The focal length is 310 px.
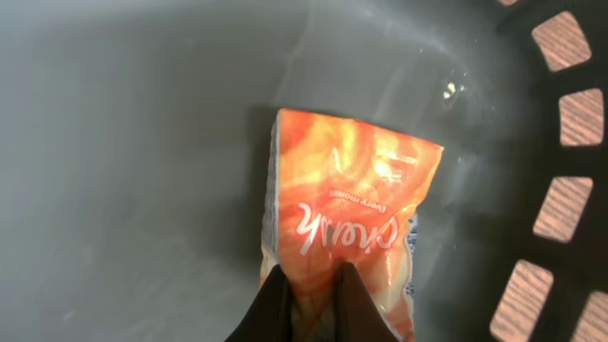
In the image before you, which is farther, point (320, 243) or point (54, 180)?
point (54, 180)

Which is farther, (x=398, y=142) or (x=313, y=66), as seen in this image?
(x=313, y=66)

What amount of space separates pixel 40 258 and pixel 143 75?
0.076m

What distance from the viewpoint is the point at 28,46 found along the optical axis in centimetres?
10.6

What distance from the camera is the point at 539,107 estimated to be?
10.9cm

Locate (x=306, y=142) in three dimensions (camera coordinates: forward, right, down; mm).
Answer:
(88, 0, -8)

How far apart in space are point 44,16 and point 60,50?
12 millimetres

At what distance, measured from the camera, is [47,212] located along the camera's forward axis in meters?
0.109

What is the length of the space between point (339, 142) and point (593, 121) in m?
0.082

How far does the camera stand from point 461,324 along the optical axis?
112mm

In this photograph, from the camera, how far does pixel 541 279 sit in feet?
0.321

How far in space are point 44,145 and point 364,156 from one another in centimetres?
11.1

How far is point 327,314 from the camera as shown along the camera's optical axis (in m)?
0.079

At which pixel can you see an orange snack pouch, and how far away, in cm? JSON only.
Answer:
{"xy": [351, 209], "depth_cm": 8.6}

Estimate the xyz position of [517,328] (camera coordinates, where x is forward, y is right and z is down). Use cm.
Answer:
(9.8, 6.8, 5.0)

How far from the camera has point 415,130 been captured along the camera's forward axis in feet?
0.391

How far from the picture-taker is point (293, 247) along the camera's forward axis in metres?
0.081
